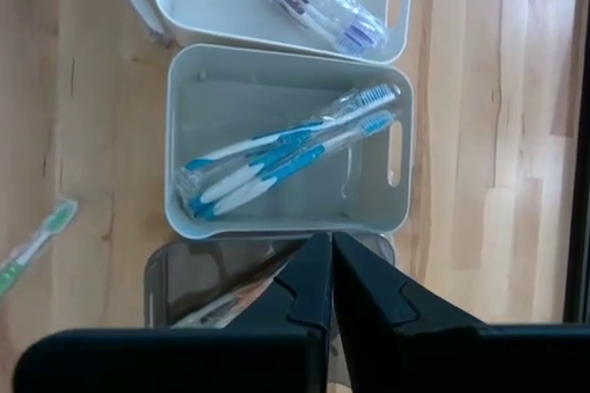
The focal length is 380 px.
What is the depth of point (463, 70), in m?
0.422
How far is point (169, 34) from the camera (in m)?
0.326
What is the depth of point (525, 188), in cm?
45.7
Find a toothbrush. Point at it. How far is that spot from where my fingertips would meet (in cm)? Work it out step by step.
Where the fingertips would meet: at (339, 251), depth ≈ 10.9 cm
Toothbrush: at (378, 121), depth ≈ 31.8 cm
Ahead = object depth − fingertip depth = 31.8 − 10.9 = 20.9 cm
Right of the fingertips ≈ 5.3 cm
Down from the fingertips ≈ -7.4 cm
Distance = √(ahead² + right² + down²) = √(20.9² + 5.3² + (-7.4)²) = 22.8 cm
